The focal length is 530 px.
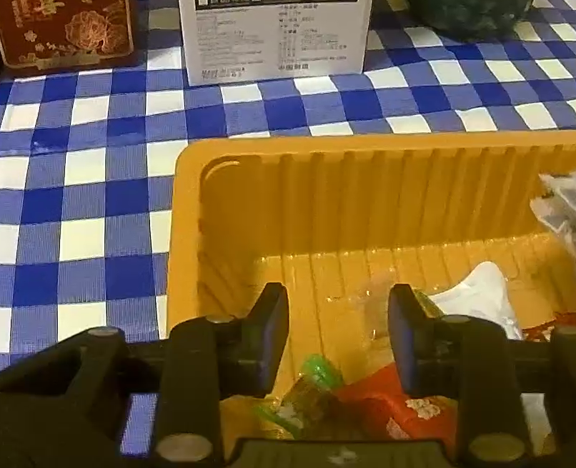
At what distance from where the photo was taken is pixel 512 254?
30.0 centimetres

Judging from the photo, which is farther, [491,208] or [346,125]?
[346,125]

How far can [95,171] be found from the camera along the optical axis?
1.059ft

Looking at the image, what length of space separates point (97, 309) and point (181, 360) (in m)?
0.200

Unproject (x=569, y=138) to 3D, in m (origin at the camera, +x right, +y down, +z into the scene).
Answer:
(0.158, -0.051, 0.266)

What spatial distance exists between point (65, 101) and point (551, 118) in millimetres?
370

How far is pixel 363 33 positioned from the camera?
36.0cm

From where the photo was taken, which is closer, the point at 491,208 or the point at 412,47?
the point at 491,208

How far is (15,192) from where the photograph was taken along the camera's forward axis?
1.009 ft

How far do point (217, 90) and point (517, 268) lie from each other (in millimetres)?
236

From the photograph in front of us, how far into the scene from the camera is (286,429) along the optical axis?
231 millimetres

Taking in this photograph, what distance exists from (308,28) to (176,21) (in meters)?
0.139

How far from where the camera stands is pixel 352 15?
34.5 centimetres

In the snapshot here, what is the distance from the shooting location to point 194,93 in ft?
1.213

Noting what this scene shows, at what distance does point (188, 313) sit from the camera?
206 mm

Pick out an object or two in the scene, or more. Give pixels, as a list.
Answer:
- clear wrapped candy (377, 321)

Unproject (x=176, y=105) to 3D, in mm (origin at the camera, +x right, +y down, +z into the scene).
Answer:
(-79, -89, 362)

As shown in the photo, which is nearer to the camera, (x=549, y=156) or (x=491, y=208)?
(x=549, y=156)
